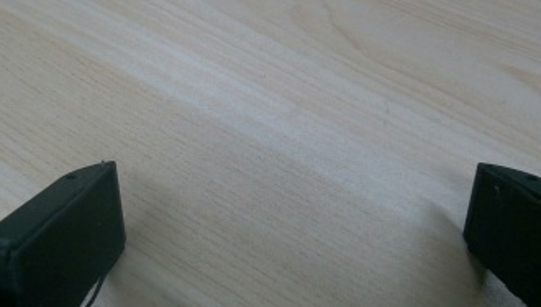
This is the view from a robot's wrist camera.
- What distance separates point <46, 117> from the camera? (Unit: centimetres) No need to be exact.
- The camera is 11 cm from point <46, 117>.
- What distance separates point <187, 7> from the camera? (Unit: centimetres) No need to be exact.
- The camera is 14 cm from point <187, 7>.
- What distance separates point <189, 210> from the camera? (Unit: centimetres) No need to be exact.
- The camera is 10 cm from point <189, 210>.
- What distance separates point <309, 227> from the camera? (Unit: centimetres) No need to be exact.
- The camera is 10 cm from point <309, 227>.
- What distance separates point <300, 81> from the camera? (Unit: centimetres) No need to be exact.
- The camera is 12 cm from point <300, 81>.
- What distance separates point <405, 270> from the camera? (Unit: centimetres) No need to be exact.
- The camera is 10 cm from point <405, 270>.
